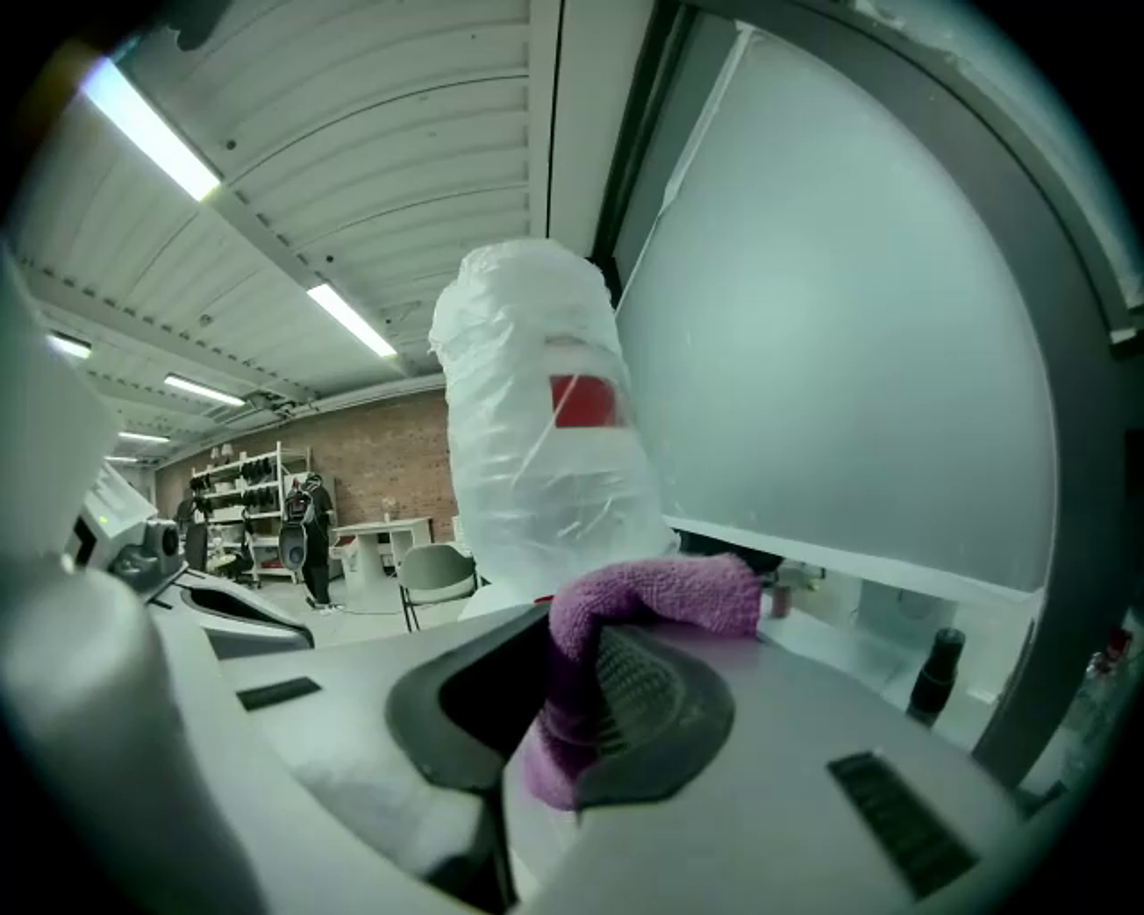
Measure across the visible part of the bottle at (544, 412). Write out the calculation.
Real size ≈ 20.3 cm
Edges: (450, 439), (627, 390)
Size in the image = √((627 − 450)² + (439 − 390)²) = 184 px
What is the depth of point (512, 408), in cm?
25.4
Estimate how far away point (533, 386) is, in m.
0.255
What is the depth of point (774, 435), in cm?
55.1
